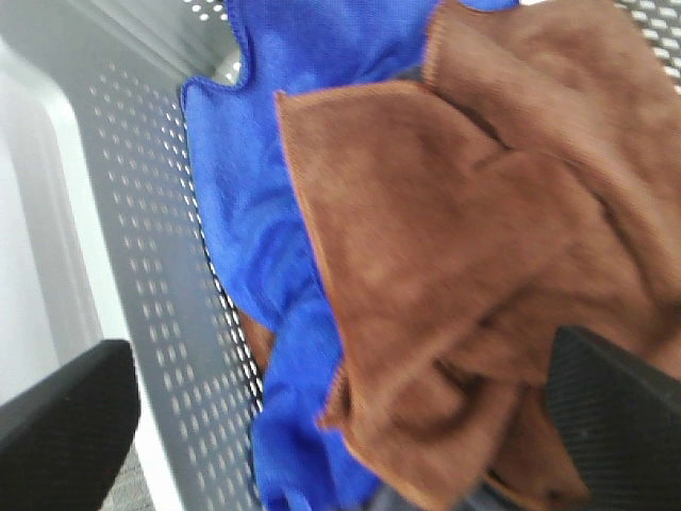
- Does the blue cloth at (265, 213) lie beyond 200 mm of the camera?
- yes
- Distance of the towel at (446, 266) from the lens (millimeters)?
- 257 mm
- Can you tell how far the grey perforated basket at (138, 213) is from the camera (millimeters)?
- 250 mm
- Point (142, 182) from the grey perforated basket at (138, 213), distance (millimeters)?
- 20 mm
